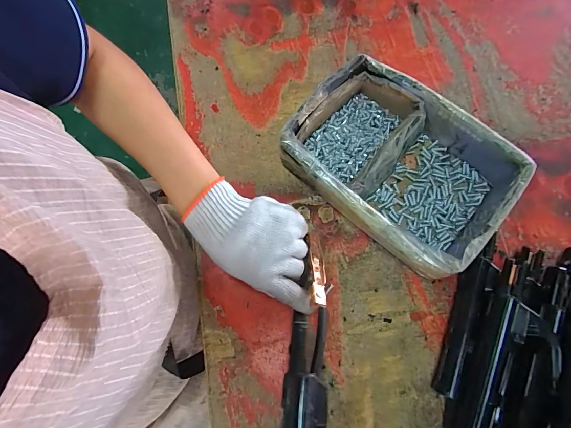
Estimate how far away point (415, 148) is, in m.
0.348
